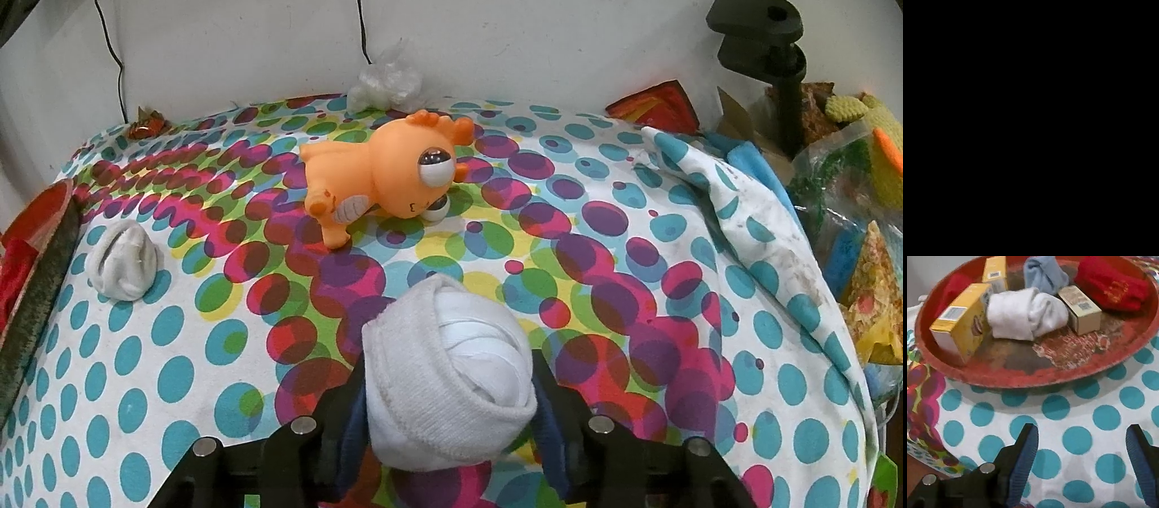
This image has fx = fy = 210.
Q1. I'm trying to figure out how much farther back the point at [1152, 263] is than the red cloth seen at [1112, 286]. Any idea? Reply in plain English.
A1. About 11.2 cm further away.

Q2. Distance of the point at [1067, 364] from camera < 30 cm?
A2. Yep.

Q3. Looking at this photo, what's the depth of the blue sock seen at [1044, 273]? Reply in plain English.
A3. Roughly 21.2 cm from the viewpoint.

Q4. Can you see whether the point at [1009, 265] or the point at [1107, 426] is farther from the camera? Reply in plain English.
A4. The more distant is the point at [1009, 265].

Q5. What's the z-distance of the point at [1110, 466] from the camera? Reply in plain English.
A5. Roughly 14.2 cm.

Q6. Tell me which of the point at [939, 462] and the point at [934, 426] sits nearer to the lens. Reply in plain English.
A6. Going with the point at [934, 426].

